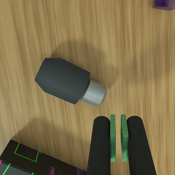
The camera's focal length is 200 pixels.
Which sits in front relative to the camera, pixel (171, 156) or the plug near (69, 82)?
the plug near (69, 82)
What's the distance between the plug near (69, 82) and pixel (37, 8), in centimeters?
approximately 4.6 cm
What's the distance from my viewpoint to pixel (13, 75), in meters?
approximately 0.118 m
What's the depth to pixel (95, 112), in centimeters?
approximately 12.9 cm
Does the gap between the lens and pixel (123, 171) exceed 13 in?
no
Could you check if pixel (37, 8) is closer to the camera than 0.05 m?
no
